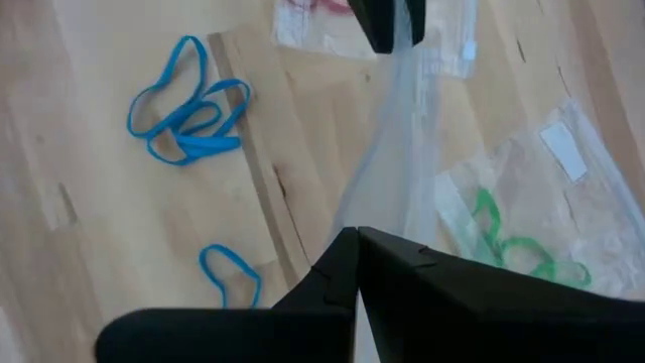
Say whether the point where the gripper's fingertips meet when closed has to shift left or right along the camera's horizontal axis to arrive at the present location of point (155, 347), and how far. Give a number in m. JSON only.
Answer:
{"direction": "left", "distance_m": 0.029}

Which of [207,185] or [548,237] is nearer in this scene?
[207,185]

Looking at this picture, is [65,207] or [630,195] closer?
[65,207]

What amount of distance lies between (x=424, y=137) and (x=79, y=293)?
259 millimetres

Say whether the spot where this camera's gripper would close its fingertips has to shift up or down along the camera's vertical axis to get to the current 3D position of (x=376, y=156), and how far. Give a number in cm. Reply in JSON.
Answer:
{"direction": "up", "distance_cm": 3.8}

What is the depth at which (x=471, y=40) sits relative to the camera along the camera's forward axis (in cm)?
25.4

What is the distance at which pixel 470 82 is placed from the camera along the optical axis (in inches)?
9.91

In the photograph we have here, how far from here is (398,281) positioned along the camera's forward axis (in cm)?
6.7

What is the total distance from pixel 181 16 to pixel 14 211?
167 mm

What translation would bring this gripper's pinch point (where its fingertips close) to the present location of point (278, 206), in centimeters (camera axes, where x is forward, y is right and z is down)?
(11.9, -4.2, -0.3)

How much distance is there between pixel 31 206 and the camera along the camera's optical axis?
0.207 metres

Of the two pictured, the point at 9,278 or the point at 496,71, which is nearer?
the point at 9,278

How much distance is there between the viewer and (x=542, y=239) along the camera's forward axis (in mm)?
250

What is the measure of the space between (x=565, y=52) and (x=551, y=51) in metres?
0.013

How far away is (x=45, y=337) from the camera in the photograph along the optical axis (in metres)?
0.205

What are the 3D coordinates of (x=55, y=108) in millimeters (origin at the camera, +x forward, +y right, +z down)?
(212, -176, -49)

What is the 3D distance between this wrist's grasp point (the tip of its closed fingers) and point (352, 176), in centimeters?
12.9

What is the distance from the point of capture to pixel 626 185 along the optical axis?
26.3cm

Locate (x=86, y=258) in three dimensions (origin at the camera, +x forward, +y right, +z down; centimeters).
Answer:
(21.0, -15.5, 4.9)

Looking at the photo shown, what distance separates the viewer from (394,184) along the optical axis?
239 millimetres

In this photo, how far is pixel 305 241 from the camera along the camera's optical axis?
22.9 centimetres

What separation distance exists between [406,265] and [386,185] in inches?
6.91

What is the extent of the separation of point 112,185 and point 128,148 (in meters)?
0.026

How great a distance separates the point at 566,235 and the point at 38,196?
0.378 m

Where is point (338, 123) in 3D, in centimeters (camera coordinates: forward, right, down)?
(23.6, 1.0, -4.3)
